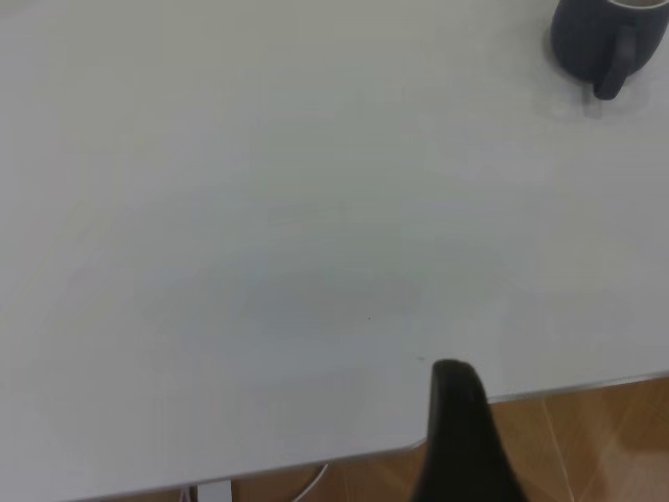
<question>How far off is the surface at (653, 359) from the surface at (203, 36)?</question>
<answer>about 0.469 m</answer>
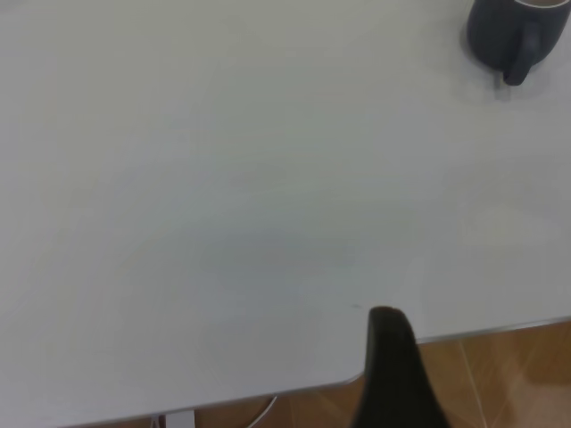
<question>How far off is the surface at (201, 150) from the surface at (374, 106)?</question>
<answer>about 0.179 m</answer>
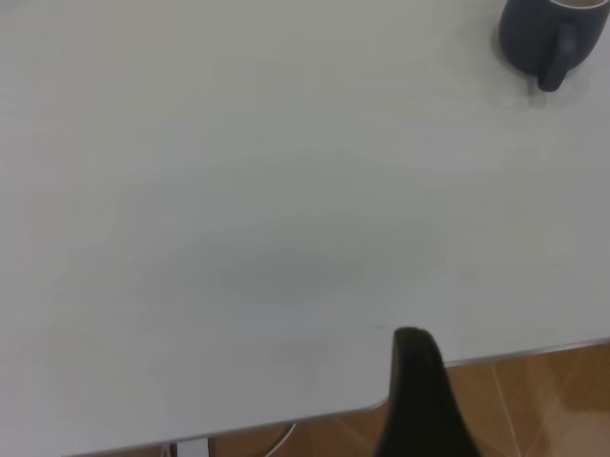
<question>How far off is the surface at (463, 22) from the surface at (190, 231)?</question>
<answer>about 0.354 m</answer>
